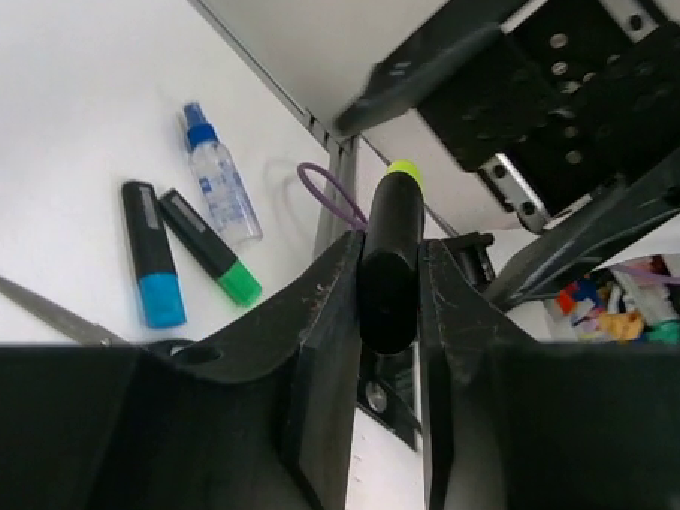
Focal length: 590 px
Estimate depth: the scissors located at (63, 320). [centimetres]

31.9 cm

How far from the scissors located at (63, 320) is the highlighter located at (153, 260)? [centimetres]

6.9 cm

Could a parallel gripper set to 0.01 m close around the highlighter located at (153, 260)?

no

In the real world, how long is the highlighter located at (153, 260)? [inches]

4.0 in

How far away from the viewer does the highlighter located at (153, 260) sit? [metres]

0.378 m

